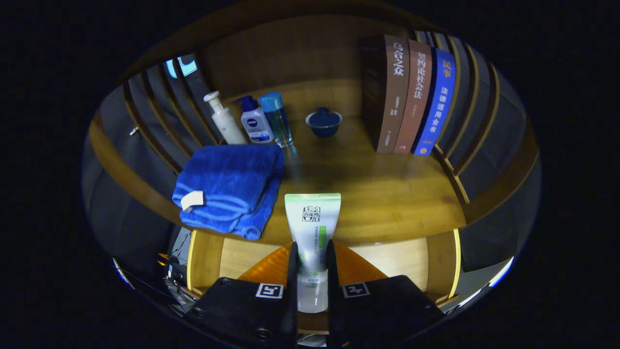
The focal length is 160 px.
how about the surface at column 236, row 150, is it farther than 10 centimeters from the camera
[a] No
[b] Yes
b
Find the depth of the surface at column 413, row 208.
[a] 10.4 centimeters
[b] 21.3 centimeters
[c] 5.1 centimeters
b
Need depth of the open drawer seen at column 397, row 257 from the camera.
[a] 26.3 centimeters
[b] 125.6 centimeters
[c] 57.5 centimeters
a
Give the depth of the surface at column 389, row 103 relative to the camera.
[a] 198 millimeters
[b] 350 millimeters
a
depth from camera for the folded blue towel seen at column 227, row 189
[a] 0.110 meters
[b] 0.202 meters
b
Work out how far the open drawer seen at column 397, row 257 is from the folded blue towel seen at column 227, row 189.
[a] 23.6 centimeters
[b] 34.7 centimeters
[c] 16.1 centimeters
b
